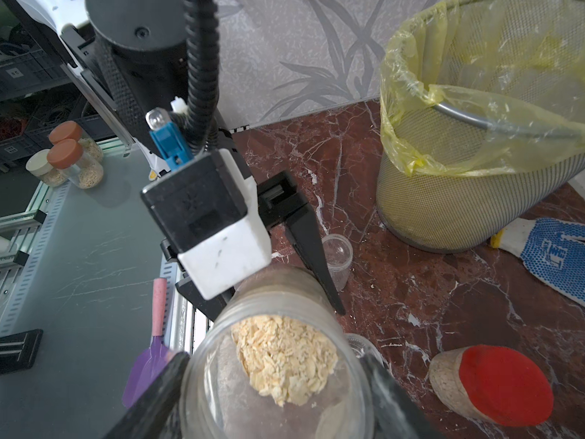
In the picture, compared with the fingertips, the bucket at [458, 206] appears higher.
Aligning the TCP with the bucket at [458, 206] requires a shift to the right.
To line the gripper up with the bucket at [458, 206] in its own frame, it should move 26.1 cm to the right and 4.8 cm down.
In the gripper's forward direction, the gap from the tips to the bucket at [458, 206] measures 25.6 cm.
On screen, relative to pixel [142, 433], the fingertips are higher.
